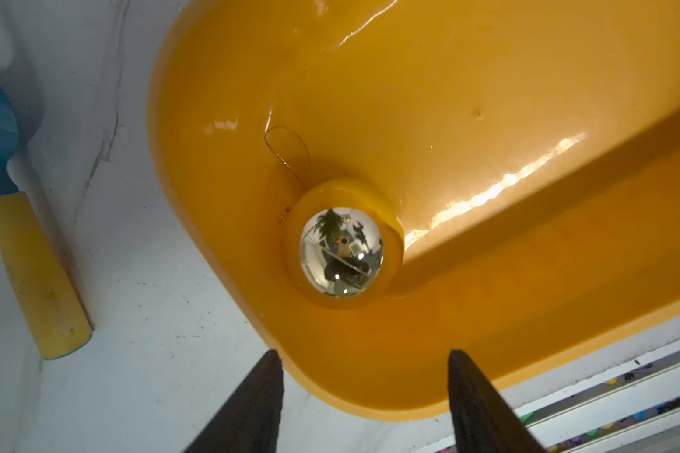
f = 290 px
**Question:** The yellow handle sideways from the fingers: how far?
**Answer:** Estimate: 19.7cm left.

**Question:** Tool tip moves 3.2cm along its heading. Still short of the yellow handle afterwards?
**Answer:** yes

